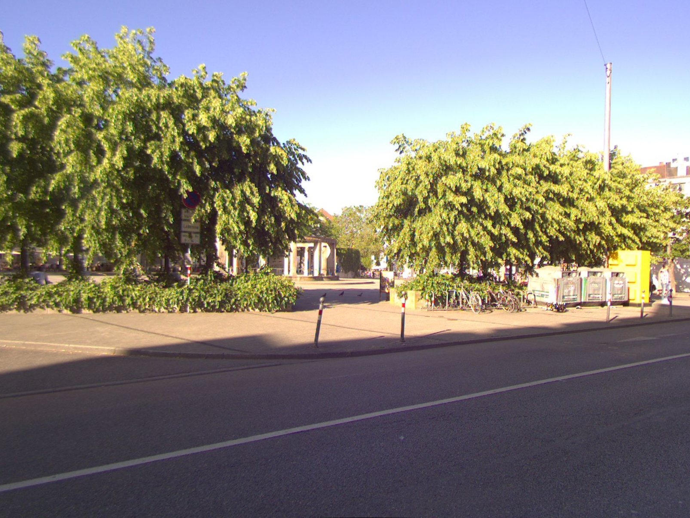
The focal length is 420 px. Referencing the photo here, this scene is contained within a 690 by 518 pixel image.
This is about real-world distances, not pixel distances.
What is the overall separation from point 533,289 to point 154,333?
46.2ft

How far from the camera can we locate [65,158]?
11.1 meters

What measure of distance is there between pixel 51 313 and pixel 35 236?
2410 millimetres

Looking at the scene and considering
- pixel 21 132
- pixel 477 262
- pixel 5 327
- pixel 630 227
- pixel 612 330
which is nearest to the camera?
pixel 5 327

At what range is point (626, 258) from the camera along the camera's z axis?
18656 mm

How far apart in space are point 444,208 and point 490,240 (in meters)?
2.02

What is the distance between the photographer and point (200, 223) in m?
14.1

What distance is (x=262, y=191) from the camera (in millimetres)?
14023

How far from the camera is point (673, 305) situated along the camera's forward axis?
57.9 ft

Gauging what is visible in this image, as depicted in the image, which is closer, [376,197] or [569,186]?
[376,197]

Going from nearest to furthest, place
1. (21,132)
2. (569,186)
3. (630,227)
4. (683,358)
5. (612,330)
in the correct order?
(683,358)
(612,330)
(21,132)
(569,186)
(630,227)

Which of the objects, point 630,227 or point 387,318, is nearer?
point 387,318

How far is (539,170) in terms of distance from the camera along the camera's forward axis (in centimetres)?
1692

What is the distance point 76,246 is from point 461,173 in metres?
12.8

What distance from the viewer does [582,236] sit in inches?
769

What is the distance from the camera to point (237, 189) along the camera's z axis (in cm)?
1315

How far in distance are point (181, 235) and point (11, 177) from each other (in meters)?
4.34

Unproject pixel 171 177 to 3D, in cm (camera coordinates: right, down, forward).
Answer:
(-499, -227, 1257)

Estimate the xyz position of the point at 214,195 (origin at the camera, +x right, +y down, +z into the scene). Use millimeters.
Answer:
(-3757, -1752, 12502)

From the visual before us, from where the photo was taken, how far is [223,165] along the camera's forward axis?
44.3ft

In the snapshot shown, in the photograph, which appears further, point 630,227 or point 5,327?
point 630,227

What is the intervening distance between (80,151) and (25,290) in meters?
4.23

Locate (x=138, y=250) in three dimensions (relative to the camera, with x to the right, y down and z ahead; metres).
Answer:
(-6.27, -0.25, 13.33)
